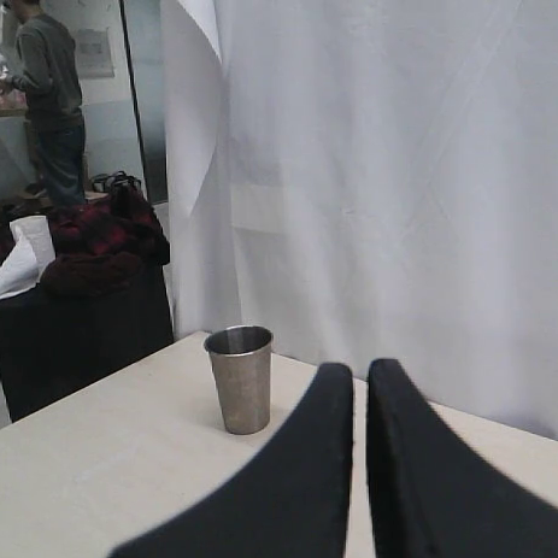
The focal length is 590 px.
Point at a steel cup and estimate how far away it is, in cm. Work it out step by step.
Position in the image: (240, 377)
Opposite edges: (238, 326), (238, 434)
Span in pixels = 434 - 326 = 108 px
Real span: about 15.0 cm
Distance from the camera = focal length * real span / span in pixels = 590 * 15.0 / 108 = 81.9 cm
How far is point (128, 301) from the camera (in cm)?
113.8
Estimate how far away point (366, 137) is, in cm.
80.3
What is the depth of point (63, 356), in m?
1.043
